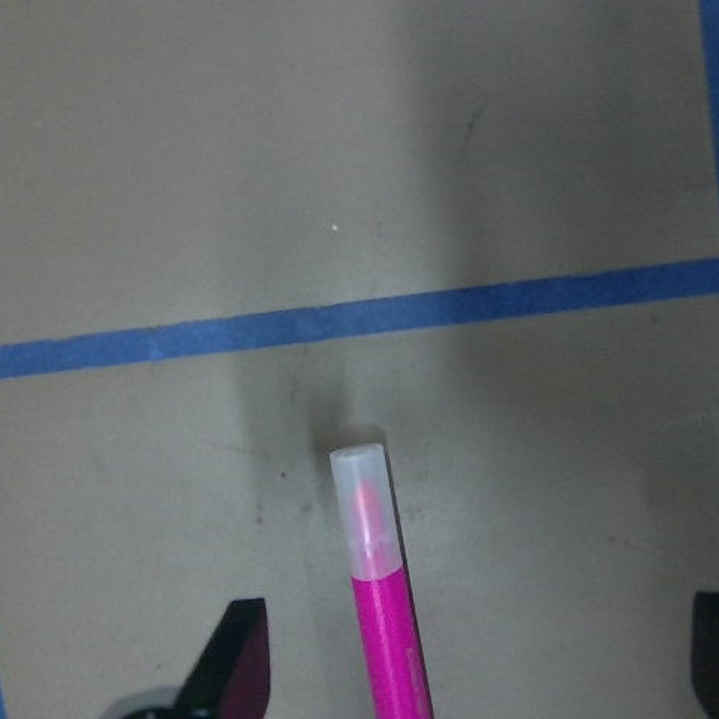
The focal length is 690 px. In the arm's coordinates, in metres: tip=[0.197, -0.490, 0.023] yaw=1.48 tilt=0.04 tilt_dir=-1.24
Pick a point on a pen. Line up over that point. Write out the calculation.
Pen: pixel (384, 598)
Where the gripper would land: (471, 553)
Gap right in the picture ≈ -0.024 m
Gap up in the picture ≈ -0.012 m
Picture right, in the arm's axes = (cos(yaw), sin(yaw)) = (cos(1.48), sin(1.48)) = (0.091, 0.996)
Picture up, in the arm's axes = (-sin(yaw), cos(yaw)) = (-0.996, 0.091)
Move = gap right × picture right + gap up × picture up = -0.024 × (0.091, 0.996) + (-0.012) × (-0.996, 0.091) = (0.010, -0.025) m
New position = tip + move = (0.197, -0.490) + (0.010, -0.025) = (0.207, -0.515) m
Length of the move = √(0.010² + (-0.025)²) = 0.027 m
Lined up already (within 0.02 m)? 0.027 ≥ 0.02, so no
